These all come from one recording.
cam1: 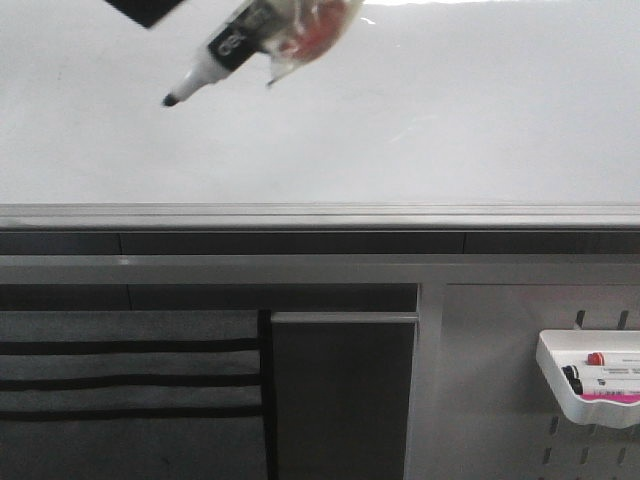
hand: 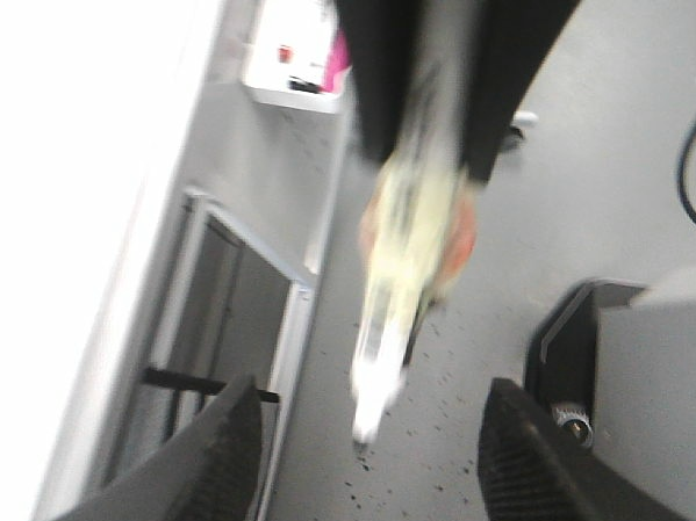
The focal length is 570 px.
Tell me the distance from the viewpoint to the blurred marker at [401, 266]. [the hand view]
12.4 cm
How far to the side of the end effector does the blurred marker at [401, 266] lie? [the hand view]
Right: 0.7 cm
